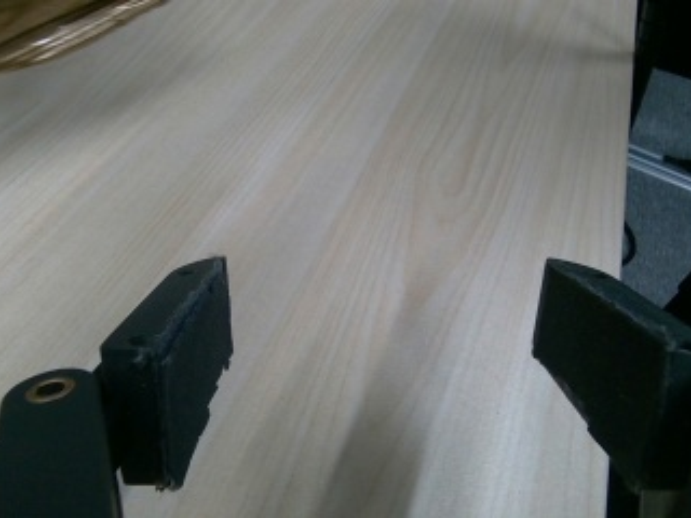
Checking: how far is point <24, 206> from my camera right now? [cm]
The camera is 15.5 centimetres from point <24, 206>.

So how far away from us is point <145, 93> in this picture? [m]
Its depth is about 0.191 metres.

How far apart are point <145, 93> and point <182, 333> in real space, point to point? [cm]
About 15.4 centimetres apart.

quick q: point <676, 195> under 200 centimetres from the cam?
Yes

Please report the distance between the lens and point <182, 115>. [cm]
18.7 centimetres from the camera.

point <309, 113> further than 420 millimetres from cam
No

